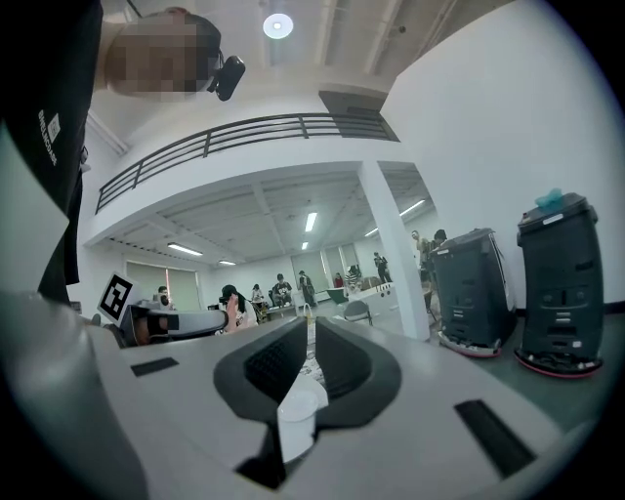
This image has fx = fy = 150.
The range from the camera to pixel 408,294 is 139 centimeters.
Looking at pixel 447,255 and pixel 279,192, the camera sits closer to pixel 447,255.
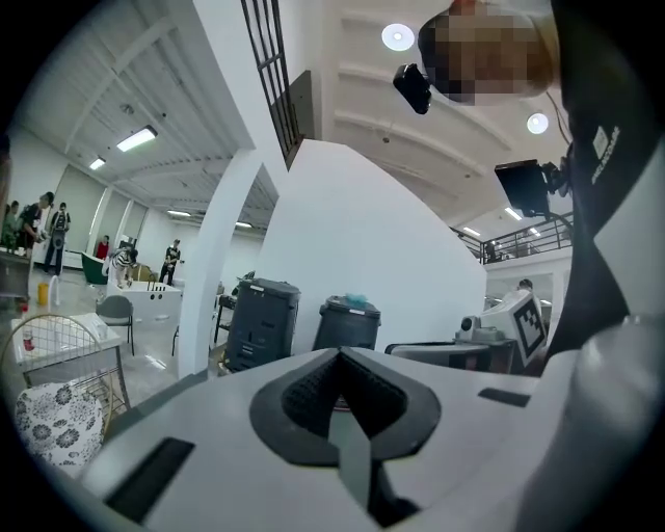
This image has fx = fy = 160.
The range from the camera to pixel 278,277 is 200 centimeters.
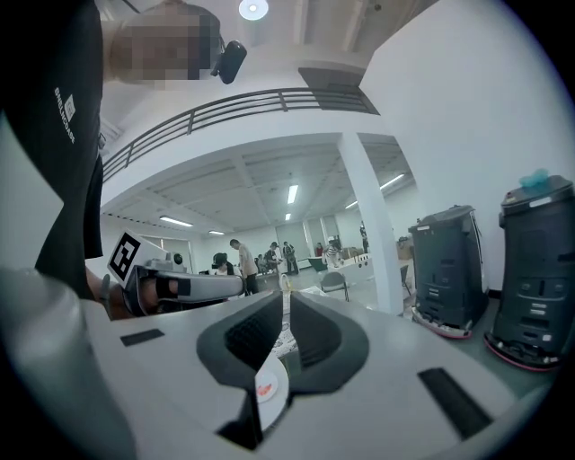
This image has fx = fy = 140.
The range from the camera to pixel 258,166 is 220 centimeters.
